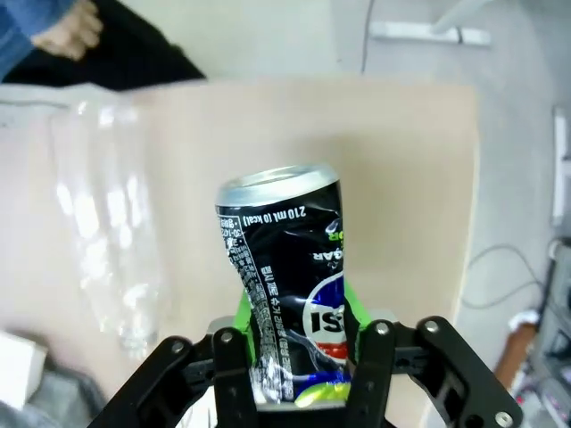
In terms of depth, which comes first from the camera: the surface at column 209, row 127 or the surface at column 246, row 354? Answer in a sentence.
Looking at the surface at column 209, row 127 and the surface at column 246, row 354, what sits nearer the lens is the surface at column 246, row 354.

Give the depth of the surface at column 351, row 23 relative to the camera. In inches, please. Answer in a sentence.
The estimated depth of the surface at column 351, row 23 from the camera is 34.3 inches.

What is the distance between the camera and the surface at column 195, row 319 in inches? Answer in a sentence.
Measured from the camera, the surface at column 195, row 319 is 12.2 inches away.

